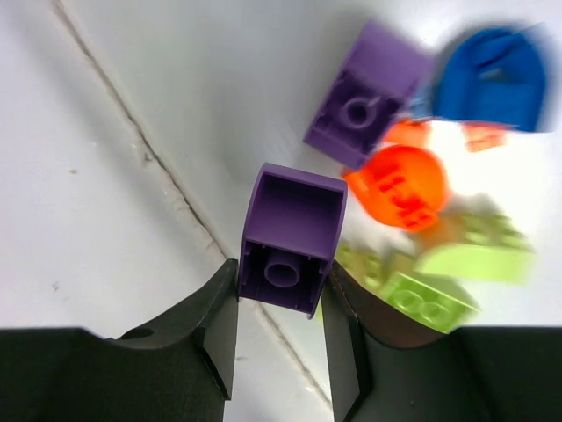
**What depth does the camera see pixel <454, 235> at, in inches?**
6.6 inches.

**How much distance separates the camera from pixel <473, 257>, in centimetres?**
16.2 centimetres.

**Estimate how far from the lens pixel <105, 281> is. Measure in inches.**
10.2 inches.

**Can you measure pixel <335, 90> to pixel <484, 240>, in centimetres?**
9.8 centimetres.

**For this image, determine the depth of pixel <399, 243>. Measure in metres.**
0.201 metres.

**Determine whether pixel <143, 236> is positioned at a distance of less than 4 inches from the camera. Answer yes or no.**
No.

